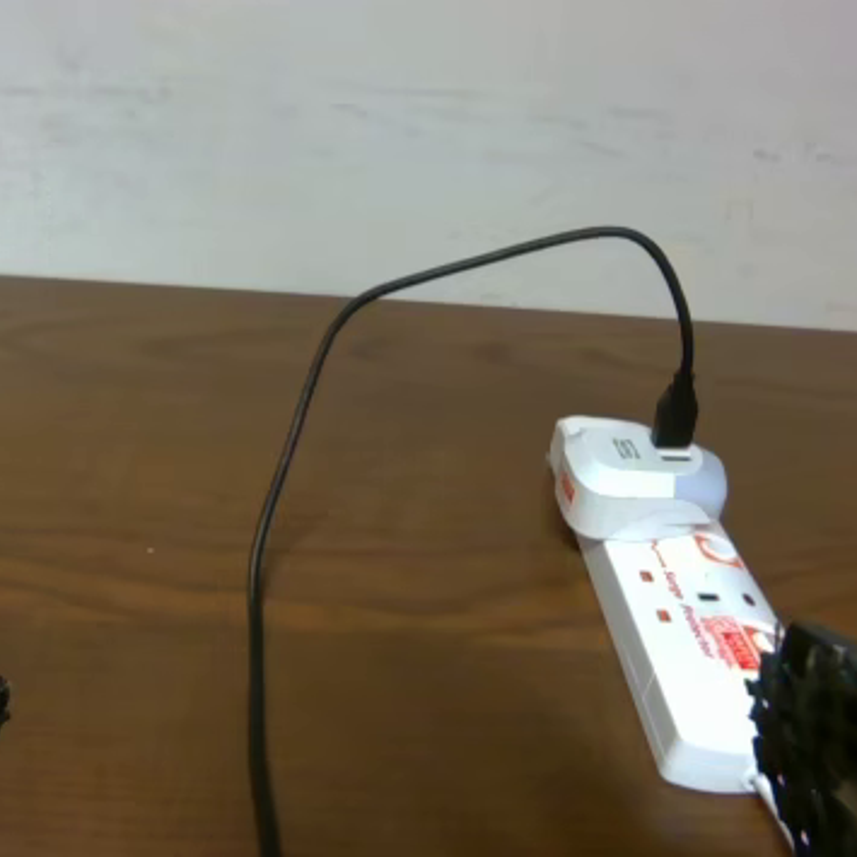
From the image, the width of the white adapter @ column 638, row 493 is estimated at 59 mm.
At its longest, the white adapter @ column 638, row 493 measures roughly 157 mm.
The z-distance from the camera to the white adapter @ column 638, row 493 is 328 mm.
